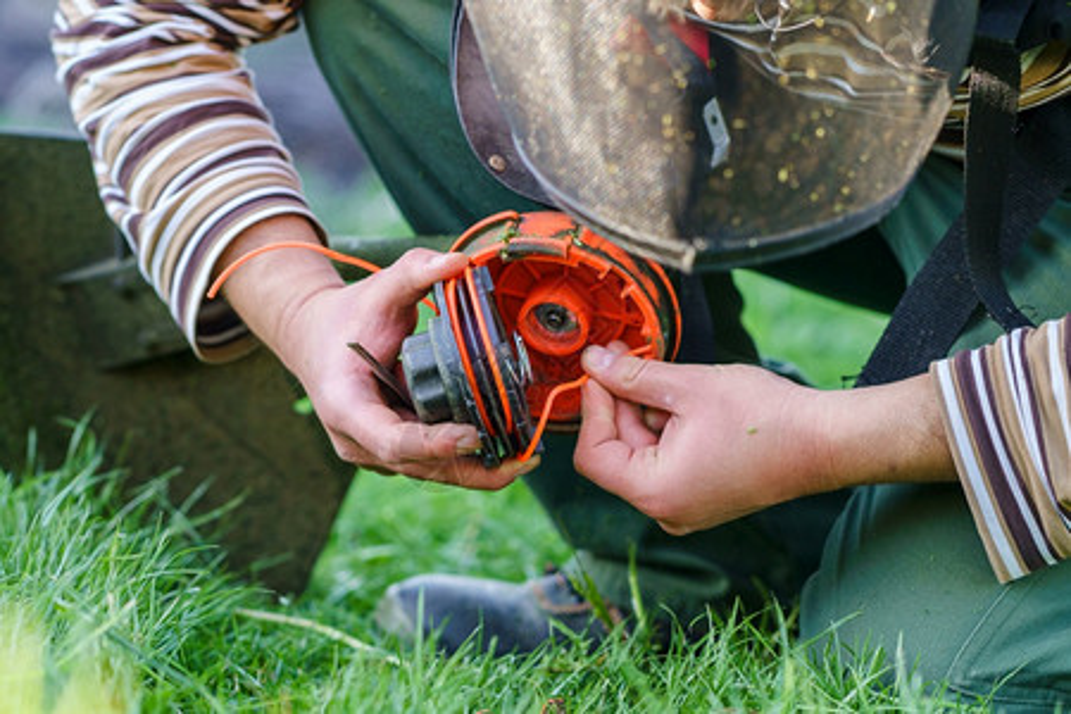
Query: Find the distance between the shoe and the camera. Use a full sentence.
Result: The shoe appears at a camera distance of 1.41 m.
